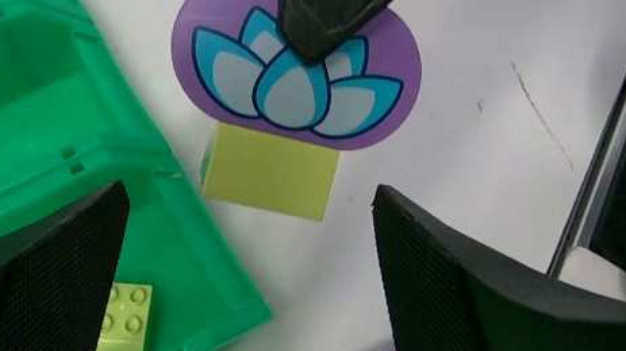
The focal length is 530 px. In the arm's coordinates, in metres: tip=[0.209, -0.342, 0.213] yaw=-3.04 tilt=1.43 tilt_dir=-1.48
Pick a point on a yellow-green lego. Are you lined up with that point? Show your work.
Yellow-green lego: at (257, 169)
Spot straight below the gripper: (247, 195)
Offset right in the picture ~ 0.002 m
Offset up in the picture ~ -0.003 m
Picture right, in the arm's axes = (cos(yaw), sin(yaw)) = (cos(-3.04), sin(-3.04)) = (-0.995, -0.101)
Picture up, in the arm's axes = (-sin(yaw), cos(yaw)) = (0.101, -0.995)
Move = offset right * picture right + offset up * picture up = 0.002 * (-0.995, -0.101) + (-0.003) * (0.101, -0.995) = (-0.002, 0.003) m
Goal = tip + move = (0.209, -0.342) + (-0.002, 0.003) = (0.207, -0.339) m
Length of the move = sqrt((-0.002)**2 + 0.003**2) = 0.004 m
Lined up (within 0.02 m)? 0.004 < 0.02, so yes
